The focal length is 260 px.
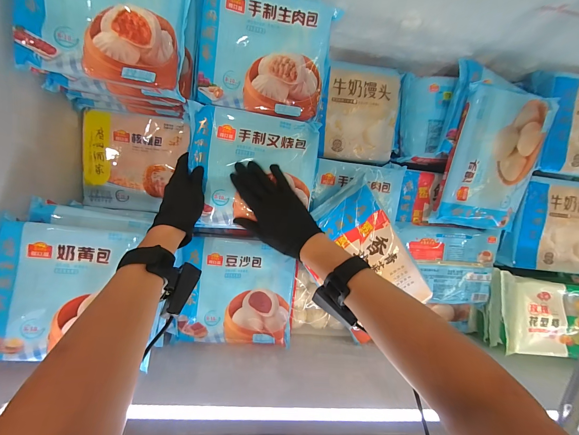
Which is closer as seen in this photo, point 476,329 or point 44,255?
point 44,255

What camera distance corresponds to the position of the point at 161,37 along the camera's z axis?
36.4cm

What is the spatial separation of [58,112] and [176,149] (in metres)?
0.19

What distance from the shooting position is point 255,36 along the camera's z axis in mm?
421

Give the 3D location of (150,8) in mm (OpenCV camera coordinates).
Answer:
(-192, -288, 356)

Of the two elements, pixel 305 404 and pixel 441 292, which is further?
pixel 441 292

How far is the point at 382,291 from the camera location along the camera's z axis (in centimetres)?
30.3

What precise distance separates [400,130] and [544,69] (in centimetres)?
31.5

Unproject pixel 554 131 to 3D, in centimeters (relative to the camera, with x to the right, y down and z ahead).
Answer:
(56.1, -18.2, 54.5)

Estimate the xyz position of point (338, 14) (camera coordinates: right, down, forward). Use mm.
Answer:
(82, -343, 436)

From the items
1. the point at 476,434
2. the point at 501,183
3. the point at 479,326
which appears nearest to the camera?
the point at 476,434

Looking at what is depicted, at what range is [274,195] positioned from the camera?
1.392ft

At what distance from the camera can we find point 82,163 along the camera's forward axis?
510mm

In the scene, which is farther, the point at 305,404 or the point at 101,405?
the point at 305,404

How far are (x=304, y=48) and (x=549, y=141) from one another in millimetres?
554

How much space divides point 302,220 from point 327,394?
0.28 meters

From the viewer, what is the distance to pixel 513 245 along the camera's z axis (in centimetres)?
58.6

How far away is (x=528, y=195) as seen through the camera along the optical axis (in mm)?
571

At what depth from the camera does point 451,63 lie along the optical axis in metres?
0.58

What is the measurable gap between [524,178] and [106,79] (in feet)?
2.58

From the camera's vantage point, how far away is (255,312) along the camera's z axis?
492 mm

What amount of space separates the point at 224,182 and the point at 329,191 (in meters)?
0.21

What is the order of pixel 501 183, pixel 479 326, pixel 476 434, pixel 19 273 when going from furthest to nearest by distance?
1. pixel 479 326
2. pixel 501 183
3. pixel 19 273
4. pixel 476 434
